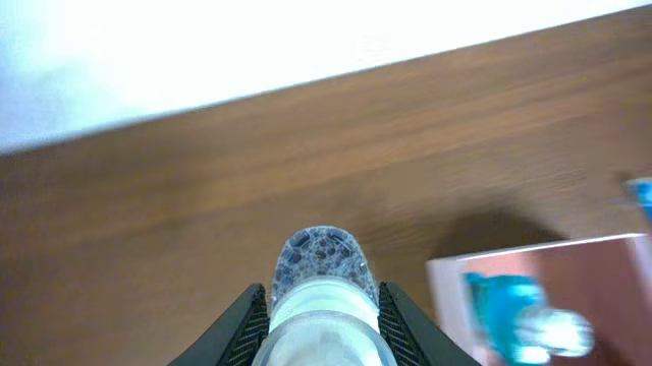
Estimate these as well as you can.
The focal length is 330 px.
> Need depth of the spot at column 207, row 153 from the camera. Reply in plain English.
Estimated at 17.6 inches.
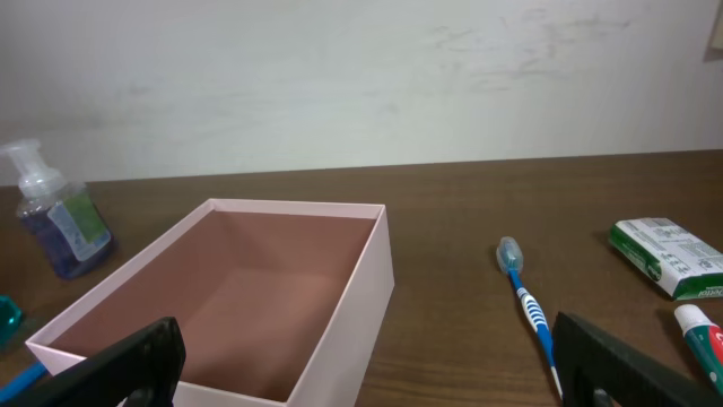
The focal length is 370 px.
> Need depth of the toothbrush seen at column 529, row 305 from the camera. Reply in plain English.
Estimated at 12.0 inches.
